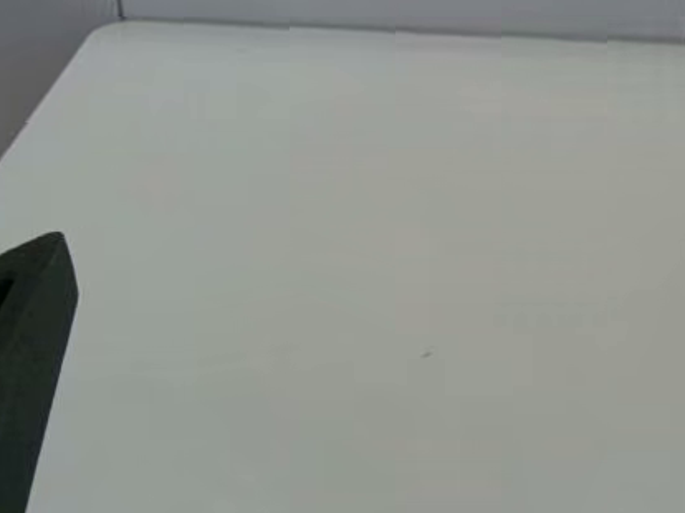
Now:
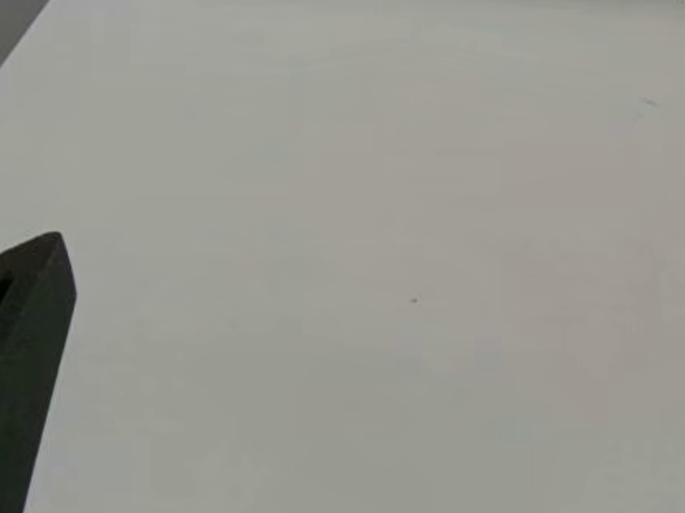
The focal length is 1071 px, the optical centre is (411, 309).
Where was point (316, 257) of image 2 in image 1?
[331, 309]
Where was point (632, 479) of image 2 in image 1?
out of view
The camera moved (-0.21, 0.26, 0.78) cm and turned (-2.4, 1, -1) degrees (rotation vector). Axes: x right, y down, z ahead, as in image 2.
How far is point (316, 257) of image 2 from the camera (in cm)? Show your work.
In image 1: (331, 309)
Lens distortion: small
With the camera's turn undone = (331, 309) rotated by (2.4, -1, 1) degrees = (312, 263)
Disparity in y = 263 - 257 = 6 px, too small to triangulate
Depth ≈ 46.8 cm
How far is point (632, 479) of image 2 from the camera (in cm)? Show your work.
In image 1: out of view, so can't triangulate
Depth ≈ 38.7 cm
